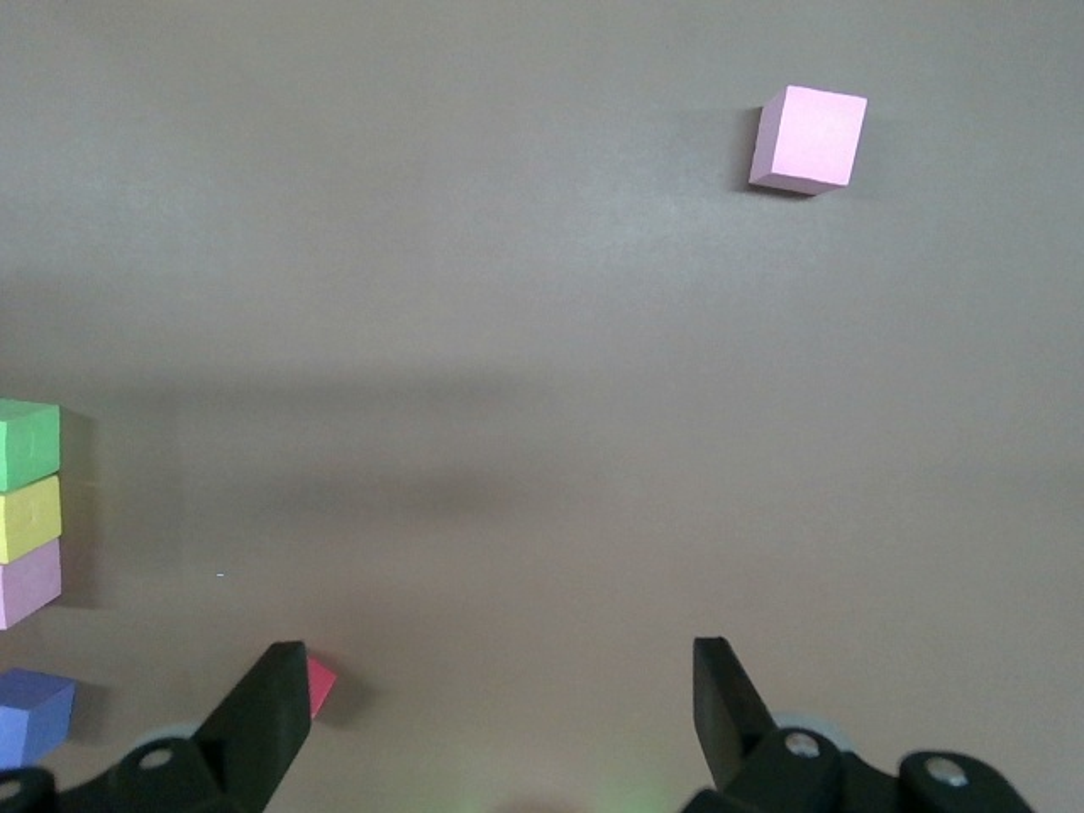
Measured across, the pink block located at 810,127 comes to 7.3 cm.
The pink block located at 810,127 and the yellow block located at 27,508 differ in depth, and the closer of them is the pink block.
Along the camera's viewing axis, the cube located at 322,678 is 61.0 cm out.
